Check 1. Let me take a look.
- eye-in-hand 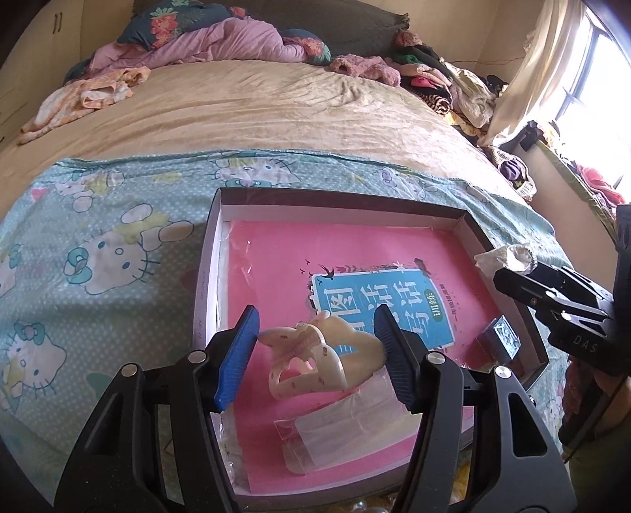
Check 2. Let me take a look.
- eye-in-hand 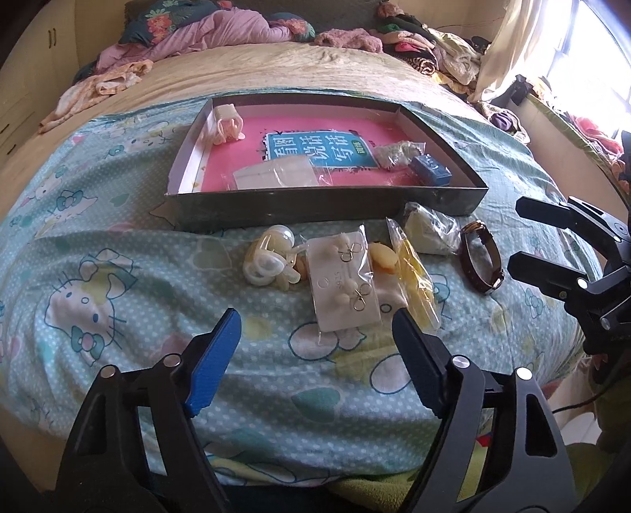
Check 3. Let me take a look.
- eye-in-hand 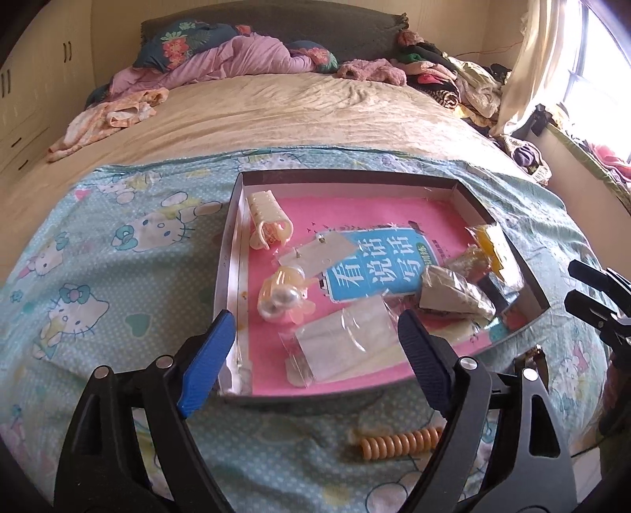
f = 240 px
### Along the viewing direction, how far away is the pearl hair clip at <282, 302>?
6.1 inches

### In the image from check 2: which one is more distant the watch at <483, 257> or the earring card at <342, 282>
The watch

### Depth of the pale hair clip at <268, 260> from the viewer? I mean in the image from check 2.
5.5 inches

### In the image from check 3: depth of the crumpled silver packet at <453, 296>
6.8 inches

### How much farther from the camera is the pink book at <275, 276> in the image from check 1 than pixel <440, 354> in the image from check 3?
4.7 inches

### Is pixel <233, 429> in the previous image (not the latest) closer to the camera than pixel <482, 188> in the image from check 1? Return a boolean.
True

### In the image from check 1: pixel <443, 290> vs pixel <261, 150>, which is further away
Pixel <261, 150>

